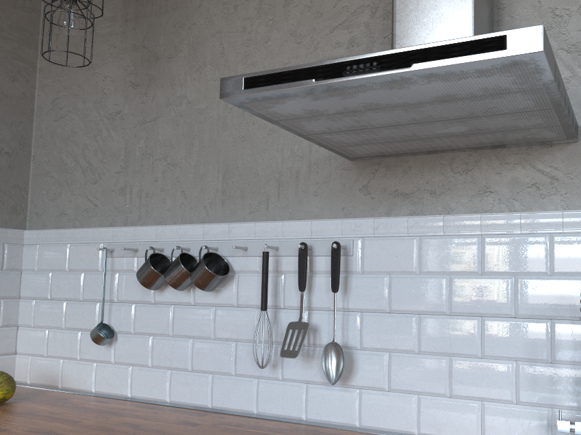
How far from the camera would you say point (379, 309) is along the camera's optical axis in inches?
73.6

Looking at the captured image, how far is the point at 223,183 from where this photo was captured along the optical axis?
7.51 feet

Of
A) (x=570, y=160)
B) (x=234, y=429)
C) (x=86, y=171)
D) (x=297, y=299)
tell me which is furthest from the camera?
(x=86, y=171)

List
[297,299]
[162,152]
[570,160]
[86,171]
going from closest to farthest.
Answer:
1. [570,160]
2. [297,299]
3. [162,152]
4. [86,171]

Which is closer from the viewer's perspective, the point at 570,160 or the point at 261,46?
the point at 570,160

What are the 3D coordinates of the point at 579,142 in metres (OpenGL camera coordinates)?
(0.82, 0.21, -1.66)

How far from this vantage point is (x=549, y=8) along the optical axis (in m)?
1.75

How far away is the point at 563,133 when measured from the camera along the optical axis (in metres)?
1.58

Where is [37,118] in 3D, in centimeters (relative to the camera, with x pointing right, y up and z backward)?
(-114, 45, -286)

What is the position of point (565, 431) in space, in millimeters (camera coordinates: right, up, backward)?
(691, -538, -1464)

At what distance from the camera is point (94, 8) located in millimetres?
2757

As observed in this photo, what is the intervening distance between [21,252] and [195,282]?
105 cm

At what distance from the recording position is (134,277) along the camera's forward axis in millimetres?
2400

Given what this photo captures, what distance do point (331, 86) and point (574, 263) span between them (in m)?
0.85

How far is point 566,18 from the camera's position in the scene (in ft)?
5.65

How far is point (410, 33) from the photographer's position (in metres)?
1.70

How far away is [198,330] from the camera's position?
7.26 feet

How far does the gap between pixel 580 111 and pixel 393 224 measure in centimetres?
63

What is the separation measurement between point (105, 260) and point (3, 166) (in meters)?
0.72

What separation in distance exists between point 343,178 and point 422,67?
883 mm

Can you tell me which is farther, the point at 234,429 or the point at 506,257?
the point at 234,429

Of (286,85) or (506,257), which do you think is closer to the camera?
(286,85)

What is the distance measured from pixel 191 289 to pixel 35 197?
1.02m
